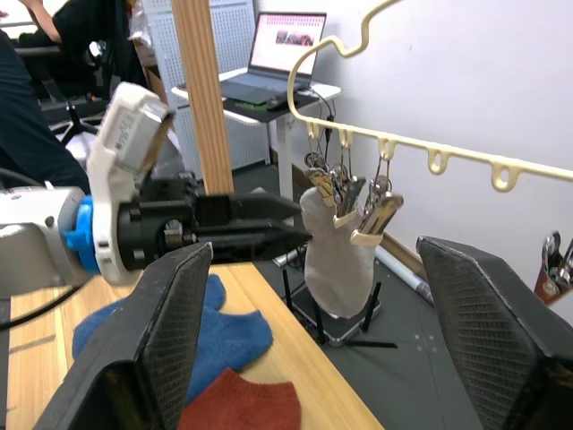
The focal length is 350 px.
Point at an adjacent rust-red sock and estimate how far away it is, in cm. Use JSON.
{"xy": [235, 403], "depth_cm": 33.6}
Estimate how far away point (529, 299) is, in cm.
6.7
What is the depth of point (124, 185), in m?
0.20
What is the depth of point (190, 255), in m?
0.09
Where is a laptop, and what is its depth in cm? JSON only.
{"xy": [285, 35], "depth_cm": 131.5}
